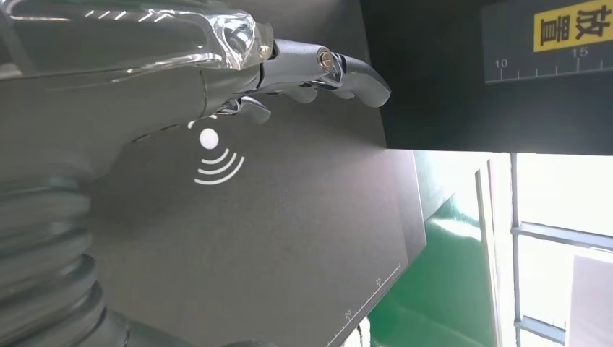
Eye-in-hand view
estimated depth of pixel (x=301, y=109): 211 mm
